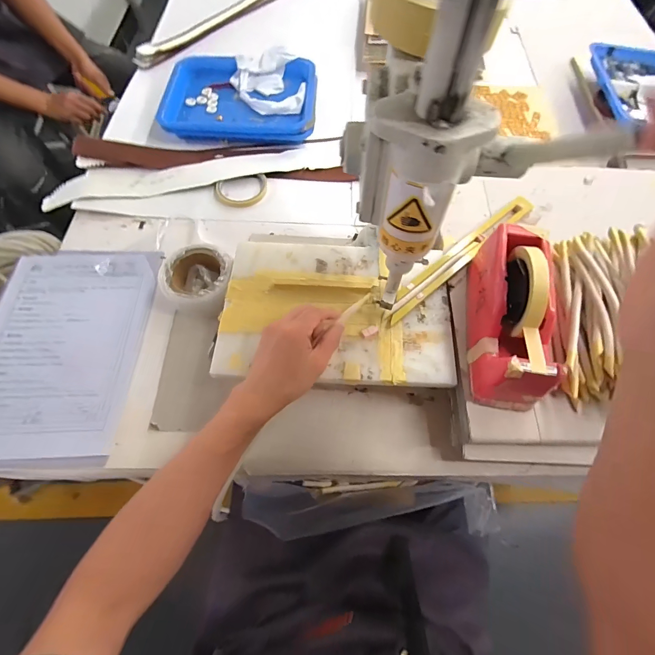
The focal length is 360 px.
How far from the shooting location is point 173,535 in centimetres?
35.6

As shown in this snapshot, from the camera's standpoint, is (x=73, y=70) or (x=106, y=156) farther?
(x=73, y=70)

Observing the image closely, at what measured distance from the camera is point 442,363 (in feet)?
1.448

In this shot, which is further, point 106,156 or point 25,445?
point 106,156

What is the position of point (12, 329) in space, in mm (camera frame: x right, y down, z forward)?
(-425, 1, 523)

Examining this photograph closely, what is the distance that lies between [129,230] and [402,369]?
489 millimetres

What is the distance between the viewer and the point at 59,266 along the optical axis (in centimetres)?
56.7

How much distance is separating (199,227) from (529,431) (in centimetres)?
55.6

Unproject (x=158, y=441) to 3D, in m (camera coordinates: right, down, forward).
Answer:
(-0.205, 0.139, 0.467)

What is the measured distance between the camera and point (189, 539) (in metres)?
0.371

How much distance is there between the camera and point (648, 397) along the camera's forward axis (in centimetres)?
16.4

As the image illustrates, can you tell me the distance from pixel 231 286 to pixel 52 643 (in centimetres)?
36.2

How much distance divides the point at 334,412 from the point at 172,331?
0.834 feet

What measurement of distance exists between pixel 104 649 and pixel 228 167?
2.073 ft

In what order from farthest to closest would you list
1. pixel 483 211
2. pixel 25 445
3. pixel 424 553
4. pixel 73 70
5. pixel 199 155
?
1. pixel 73 70
2. pixel 199 155
3. pixel 424 553
4. pixel 483 211
5. pixel 25 445

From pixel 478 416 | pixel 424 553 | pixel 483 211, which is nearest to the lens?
pixel 478 416

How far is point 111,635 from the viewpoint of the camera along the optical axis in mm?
320

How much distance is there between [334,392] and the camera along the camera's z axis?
49.1 cm

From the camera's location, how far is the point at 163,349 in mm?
518

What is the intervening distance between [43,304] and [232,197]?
12.48 inches

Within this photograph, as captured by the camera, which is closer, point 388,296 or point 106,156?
point 388,296

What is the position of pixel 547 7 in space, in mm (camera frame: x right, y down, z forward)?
(520, -756, 783)

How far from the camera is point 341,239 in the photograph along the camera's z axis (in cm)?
59.9
